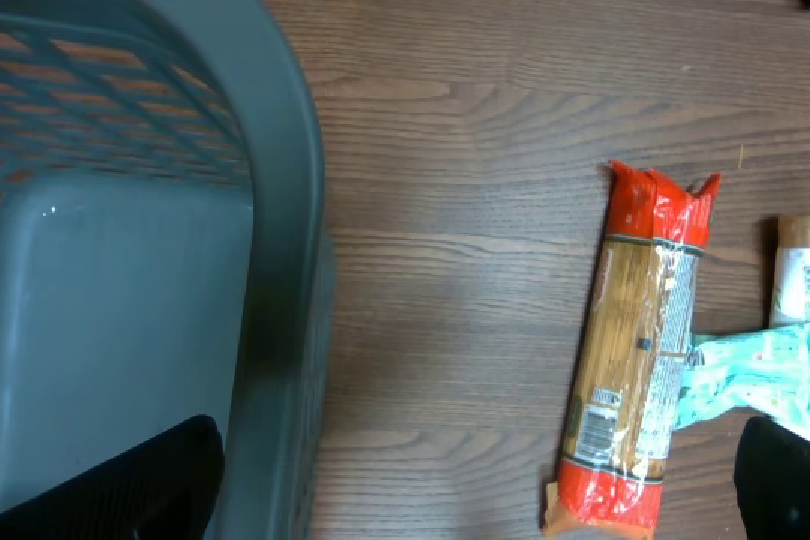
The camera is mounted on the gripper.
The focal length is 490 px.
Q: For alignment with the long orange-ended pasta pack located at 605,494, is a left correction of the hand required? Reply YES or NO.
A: NO.
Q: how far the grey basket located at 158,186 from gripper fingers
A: 36.5 centimetres.
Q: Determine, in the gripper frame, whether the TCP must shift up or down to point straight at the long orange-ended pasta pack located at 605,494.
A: Down.
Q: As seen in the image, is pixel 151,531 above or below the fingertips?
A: Below.
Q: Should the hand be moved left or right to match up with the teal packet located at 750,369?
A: Right.
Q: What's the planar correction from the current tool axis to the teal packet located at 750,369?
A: 22.4 centimetres to the right and 16.9 centimetres down.
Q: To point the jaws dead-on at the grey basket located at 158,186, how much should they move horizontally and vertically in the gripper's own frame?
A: 23.3 centimetres to the left and 2.9 centimetres down.
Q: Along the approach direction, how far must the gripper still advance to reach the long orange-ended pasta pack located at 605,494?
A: 19.1 centimetres.
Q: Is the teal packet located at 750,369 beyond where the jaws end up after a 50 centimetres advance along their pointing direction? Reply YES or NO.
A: NO.
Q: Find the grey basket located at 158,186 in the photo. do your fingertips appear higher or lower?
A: Lower.
